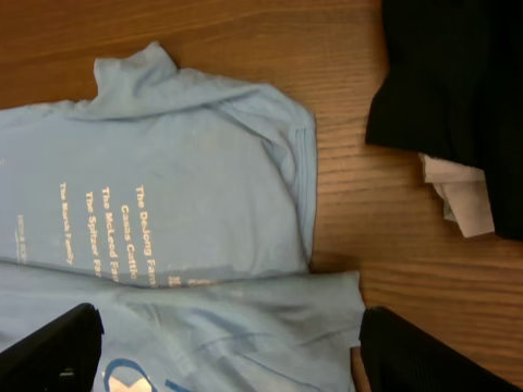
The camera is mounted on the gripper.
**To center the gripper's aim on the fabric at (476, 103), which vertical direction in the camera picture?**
up

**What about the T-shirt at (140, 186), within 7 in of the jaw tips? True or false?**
false

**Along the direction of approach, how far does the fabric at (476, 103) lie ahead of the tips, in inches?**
5.5 in

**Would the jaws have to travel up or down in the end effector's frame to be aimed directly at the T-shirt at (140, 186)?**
down

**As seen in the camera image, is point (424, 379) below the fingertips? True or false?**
true

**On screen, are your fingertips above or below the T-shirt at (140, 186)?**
below

